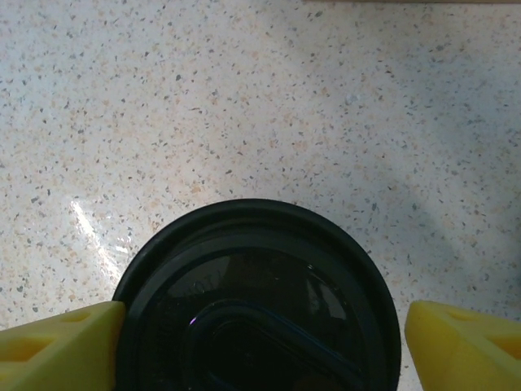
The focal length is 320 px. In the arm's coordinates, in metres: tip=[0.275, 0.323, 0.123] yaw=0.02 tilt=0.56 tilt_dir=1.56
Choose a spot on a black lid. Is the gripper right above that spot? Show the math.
Black lid: pixel (252, 295)
Spot straight below the gripper: (266, 317)
Gap right in the picture ≈ -0.004 m
Gap up in the picture ≈ 0.008 m
Picture right, in the arm's axes = (cos(yaw), sin(yaw)) = (cos(0.02), sin(0.02)) = (1.000, 0.020)
Picture up, in the arm's axes = (-sin(yaw), cos(yaw)) = (-0.020, 1.000)
Move = gap right * picture right + gap up * picture up = -0.004 * (1.000, 0.020) + 0.008 * (-0.020, 1.000) = (-0.004, 0.008) m
New position = tip + move = (0.275, 0.323) + (-0.004, 0.008) = (0.271, 0.331) m
Length of the move = sqrt((-0.004)^2 + 0.008^2) = 0.009 m
Lined up (within 0.02 m)? 0.009 < 0.02, so yes
